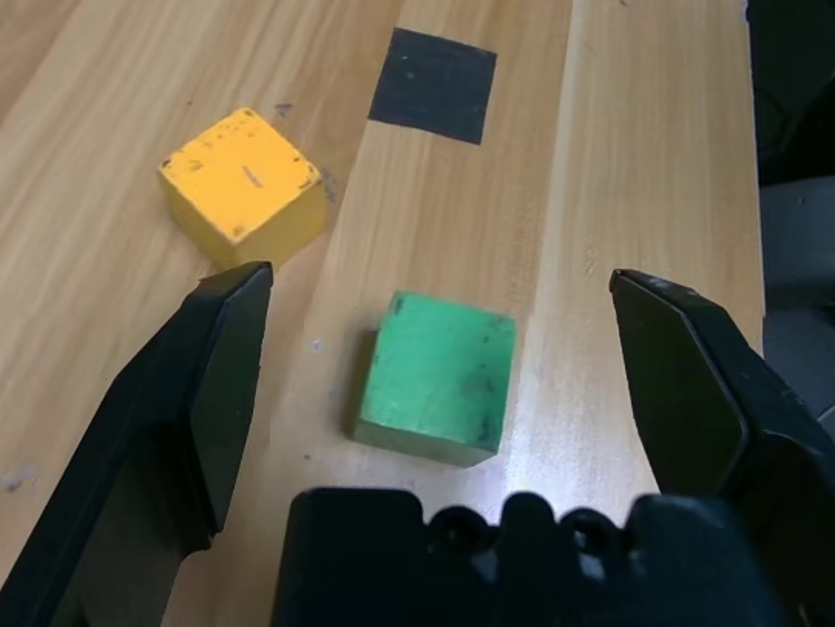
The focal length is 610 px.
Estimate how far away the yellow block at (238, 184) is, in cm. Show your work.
Actual size: about 5.2 cm
Endpoints: (198, 135), (295, 254)
Apparent size = sqrt((295 - 198)^2 + (254 - 135)^2) = 154 px
Distance = focal length * actual size / apparent size = 610 * 5.2 / 154 = 20.6 cm
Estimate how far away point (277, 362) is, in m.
0.207
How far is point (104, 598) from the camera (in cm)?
6.5
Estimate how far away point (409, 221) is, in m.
0.236
